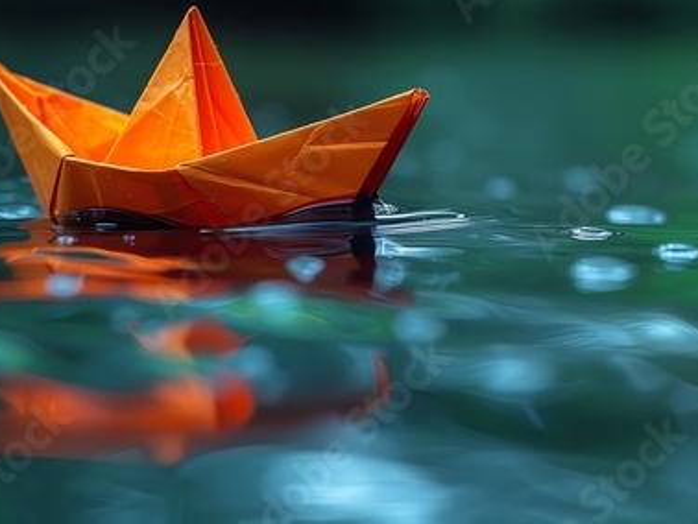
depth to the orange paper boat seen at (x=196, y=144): 62 cm
